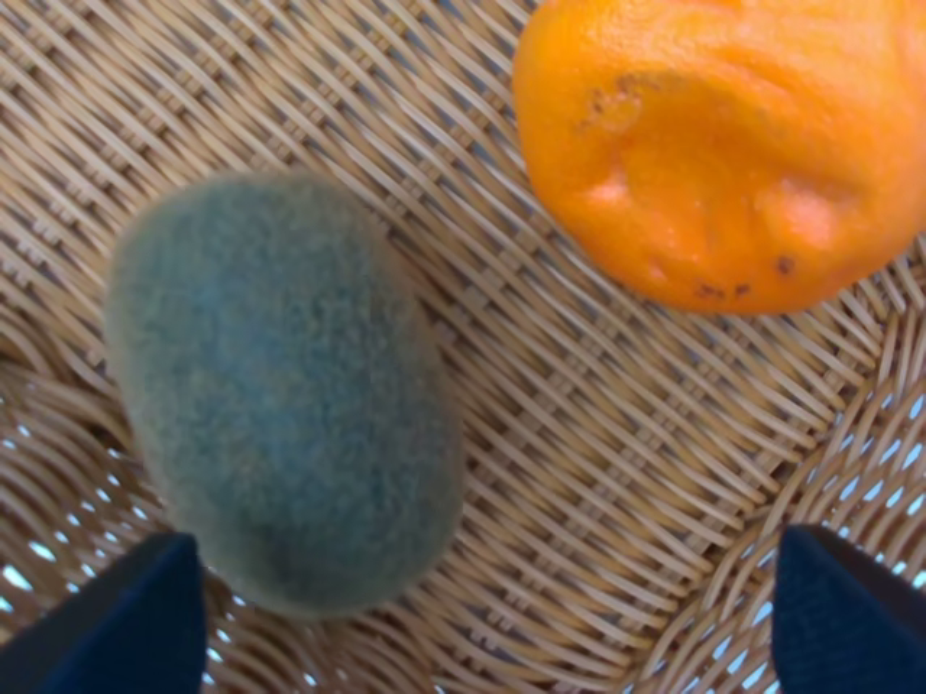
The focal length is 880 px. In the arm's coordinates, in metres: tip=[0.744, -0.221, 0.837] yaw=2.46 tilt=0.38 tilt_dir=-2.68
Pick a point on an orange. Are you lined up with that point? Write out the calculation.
Orange: pixel (724, 145)
Spot straight below the gripper: (415, 473)
Gap right in the picture ≈ 0.036 m
Gap up in the picture ≈ 0.059 m
Picture right, in the arm's axes = (cos(yaw), sin(yaw)) = (cos(2.46), sin(2.46)) = (-0.777, 0.630)
Picture up, in the arm's axes = (-sin(yaw), cos(yaw)) = (-0.630, -0.777)
Move = gap right * picture right + gap up * picture up = 0.036 * (-0.777, 0.630) + 0.059 * (-0.630, -0.777) = (-0.065, -0.023) m
Goal = tip + move = (0.744, -0.221) + (-0.065, -0.023) = (0.679, -0.244) m
Length of the move = sqrt((-0.065)^2 + (-0.023)^2) = 0.069 m
Lined up (within 0.02 m)? 0.069 >= 0.02, so no
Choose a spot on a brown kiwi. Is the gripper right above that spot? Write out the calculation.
Brown kiwi: pixel (282, 382)
Spot straight below the gripper: (415, 473)
Gap right in the picture ≈ -0.027 m
Gap up in the picture ≈ 0.026 m
Picture right, in the arm's axes = (cos(yaw), sin(yaw)) = (cos(2.46), sin(2.46)) = (-0.777, 0.630)
Picture up, in the arm's axes = (-sin(yaw), cos(yaw)) = (-0.630, -0.777)
Move = gap right * picture right + gap up * picture up = -0.027 * (-0.777, 0.630) + 0.026 * (-0.630, -0.777) = (0.005, -0.037) m
Goal = tip + move = (0.744, -0.221) + (0.005, -0.037) = (0.749, -0.258) m
Length of the move = sqrt(0.005^2 + (-0.037)^2) = 0.037 m
Lined up (within 0.02 m)? 0.037 >= 0.02, so no
